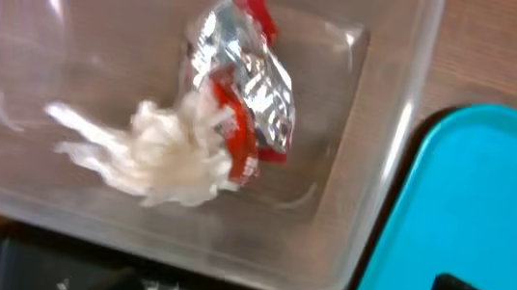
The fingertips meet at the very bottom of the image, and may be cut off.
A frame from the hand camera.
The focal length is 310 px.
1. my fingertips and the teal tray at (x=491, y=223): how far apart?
Around 22.7 centimetres to the teal tray at (x=491, y=223).
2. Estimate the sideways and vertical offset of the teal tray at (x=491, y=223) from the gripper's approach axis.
The in-plane displacement from the gripper axis to the teal tray at (x=491, y=223) amounts to 16.5 centimetres right and 7.3 centimetres down.
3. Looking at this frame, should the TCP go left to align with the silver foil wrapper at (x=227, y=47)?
yes
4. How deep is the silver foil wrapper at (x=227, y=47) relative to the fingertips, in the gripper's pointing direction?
Estimated 14.7 centimetres.
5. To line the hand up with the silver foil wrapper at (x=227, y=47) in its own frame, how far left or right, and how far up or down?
It's 3.9 centimetres left and 5.7 centimetres up in the gripper's frame.
